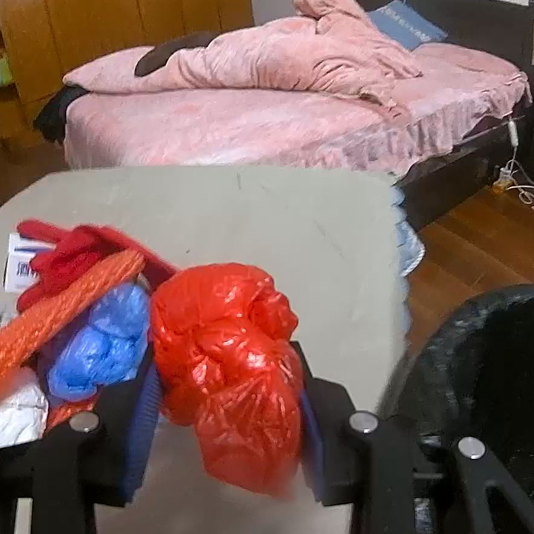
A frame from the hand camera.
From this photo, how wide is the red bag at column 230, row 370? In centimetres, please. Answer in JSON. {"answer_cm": 3.9}
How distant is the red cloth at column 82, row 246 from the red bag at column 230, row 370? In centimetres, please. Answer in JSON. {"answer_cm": 17.3}
